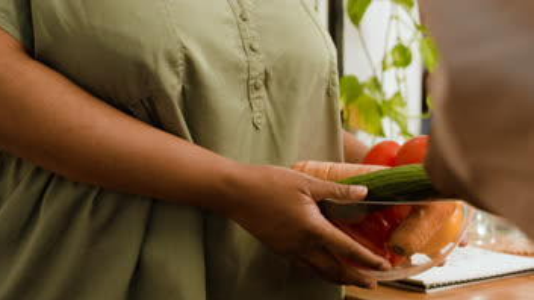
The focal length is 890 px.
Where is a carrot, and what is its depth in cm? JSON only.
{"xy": [333, 168], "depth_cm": 113.8}
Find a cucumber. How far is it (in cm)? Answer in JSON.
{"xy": [397, 184], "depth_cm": 100.1}
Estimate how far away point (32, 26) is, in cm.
108.9
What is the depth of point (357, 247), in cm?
103.0
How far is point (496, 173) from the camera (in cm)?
62.9
